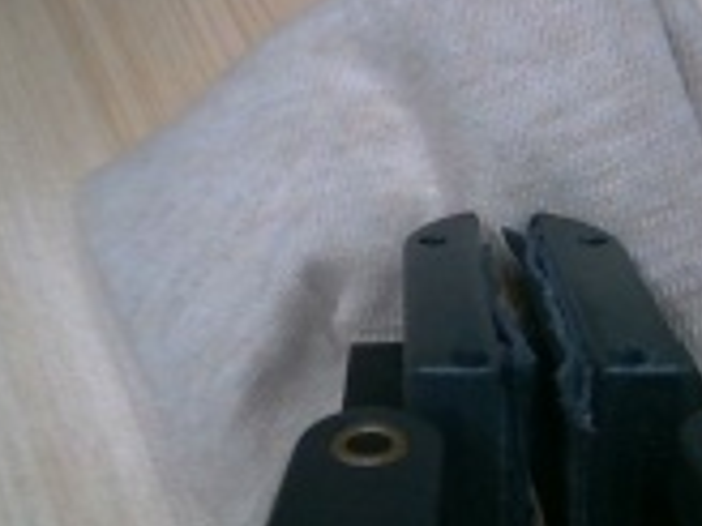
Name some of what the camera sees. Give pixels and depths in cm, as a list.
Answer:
- beige cloth (528,79): 11.5 cm

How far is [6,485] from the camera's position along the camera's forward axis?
13.9cm

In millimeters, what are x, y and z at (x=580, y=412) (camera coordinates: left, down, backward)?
(-17, 11, -67)

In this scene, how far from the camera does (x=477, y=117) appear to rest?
0.117 metres

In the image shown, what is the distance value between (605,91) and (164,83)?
0.075 metres

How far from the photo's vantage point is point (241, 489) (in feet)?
0.387

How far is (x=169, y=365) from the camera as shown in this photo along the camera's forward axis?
0.135 m

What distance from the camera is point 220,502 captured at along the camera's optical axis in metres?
0.121

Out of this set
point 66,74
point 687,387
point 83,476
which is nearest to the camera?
point 687,387

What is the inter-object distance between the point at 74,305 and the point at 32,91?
0.128 feet

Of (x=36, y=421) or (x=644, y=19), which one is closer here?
(x=644, y=19)

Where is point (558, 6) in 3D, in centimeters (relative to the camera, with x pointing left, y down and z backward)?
(-2.6, -3.2, -11.4)

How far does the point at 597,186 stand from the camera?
10.7 centimetres

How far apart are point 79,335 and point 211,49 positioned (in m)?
0.050

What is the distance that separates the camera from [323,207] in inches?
4.54

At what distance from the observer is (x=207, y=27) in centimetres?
15.5

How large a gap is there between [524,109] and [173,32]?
6.9 cm

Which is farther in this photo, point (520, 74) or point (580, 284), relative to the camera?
point (520, 74)
